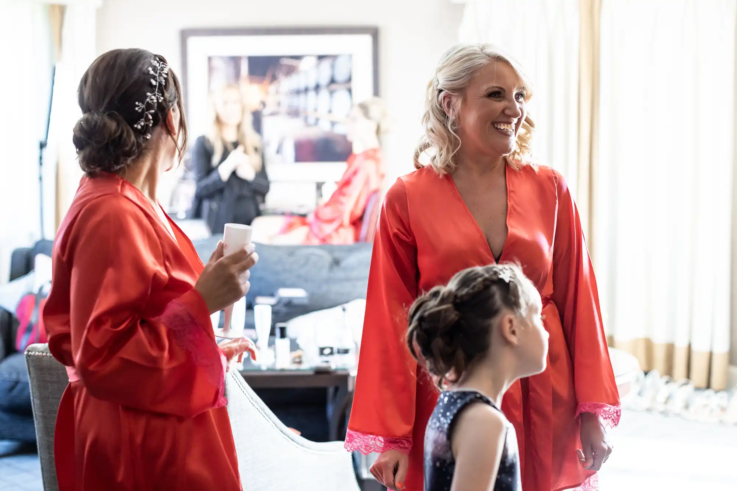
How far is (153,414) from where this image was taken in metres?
1.13

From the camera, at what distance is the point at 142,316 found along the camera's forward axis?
1117 mm

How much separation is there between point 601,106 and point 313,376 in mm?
2857

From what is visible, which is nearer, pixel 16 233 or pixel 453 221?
pixel 453 221

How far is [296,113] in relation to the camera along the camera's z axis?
16.3ft

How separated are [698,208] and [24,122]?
4298 millimetres

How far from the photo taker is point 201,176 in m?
4.87

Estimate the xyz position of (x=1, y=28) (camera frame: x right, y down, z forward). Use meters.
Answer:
(-2.31, -1.36, 4.55)

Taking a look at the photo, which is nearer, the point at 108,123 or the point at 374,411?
the point at 108,123

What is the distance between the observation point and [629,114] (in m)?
4.66

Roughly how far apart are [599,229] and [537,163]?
3.38m

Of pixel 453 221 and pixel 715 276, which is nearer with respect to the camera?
pixel 453 221

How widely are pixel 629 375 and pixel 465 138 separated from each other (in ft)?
5.67

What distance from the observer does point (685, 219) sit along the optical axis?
4.55m

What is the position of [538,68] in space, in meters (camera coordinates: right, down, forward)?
(1.12, -1.16, 4.76)

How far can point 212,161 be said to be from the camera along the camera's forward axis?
192 inches

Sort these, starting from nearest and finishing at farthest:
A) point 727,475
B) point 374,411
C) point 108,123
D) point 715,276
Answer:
point 108,123
point 374,411
point 727,475
point 715,276

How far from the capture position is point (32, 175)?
4.73 m

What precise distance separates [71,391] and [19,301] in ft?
9.91

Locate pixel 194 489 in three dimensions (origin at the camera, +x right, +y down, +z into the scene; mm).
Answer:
(-275, 386, 1145)

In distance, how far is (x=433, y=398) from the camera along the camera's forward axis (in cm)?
143

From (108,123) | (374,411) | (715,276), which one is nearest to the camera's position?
(108,123)

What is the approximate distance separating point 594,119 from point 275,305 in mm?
2397
